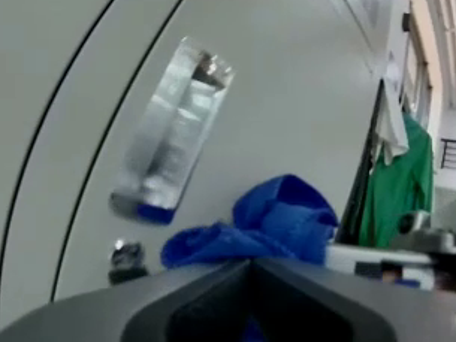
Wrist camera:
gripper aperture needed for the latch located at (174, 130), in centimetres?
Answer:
4
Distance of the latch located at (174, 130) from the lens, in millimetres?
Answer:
131
